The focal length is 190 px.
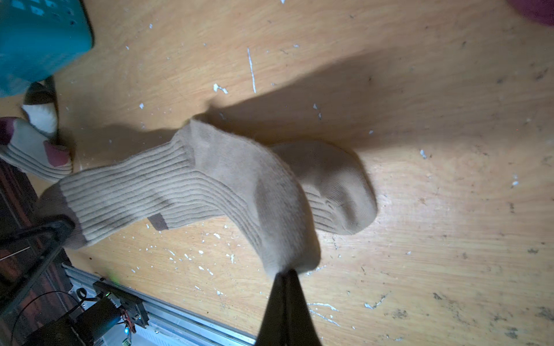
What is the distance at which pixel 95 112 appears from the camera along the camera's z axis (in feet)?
0.905

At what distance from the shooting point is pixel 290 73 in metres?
0.149

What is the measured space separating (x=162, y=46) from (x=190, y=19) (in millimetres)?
43

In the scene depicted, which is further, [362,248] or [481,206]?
[362,248]

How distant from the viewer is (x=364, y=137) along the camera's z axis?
0.459 ft

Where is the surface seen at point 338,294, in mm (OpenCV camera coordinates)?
(58, 112, 190)

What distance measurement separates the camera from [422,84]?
118 millimetres

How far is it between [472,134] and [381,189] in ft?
0.192

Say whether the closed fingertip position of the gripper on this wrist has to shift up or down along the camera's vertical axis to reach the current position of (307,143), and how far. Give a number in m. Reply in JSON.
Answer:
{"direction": "up", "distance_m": 0.072}

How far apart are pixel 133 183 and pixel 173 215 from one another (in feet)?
0.171

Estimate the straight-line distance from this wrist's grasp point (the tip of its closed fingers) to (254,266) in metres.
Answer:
0.147

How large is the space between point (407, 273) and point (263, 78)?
188 millimetres

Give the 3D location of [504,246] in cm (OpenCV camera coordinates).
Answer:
(14.5, 4.5, 12.4)

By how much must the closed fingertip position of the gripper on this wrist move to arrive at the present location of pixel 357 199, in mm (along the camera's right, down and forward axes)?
(59, -31, 53)

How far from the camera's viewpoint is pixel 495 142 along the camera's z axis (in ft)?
0.368

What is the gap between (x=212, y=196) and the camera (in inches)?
7.50

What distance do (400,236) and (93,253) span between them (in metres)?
0.618

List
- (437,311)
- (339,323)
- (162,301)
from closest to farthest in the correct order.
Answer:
(437,311) → (339,323) → (162,301)

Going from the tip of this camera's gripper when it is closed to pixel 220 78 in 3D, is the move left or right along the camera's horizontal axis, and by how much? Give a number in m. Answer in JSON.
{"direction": "left", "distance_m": 0.054}

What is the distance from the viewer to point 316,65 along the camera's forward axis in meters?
0.140

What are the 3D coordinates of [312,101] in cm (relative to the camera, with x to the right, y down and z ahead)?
(2.5, -5.0, 14.8)

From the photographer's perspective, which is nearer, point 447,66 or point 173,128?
point 447,66

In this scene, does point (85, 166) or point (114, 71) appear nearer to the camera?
point (114, 71)

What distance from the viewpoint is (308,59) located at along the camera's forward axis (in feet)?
0.462

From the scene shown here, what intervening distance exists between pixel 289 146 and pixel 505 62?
0.130 meters

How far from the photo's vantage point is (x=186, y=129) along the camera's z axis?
0.191m

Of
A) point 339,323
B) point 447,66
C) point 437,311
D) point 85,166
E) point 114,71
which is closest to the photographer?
point 447,66
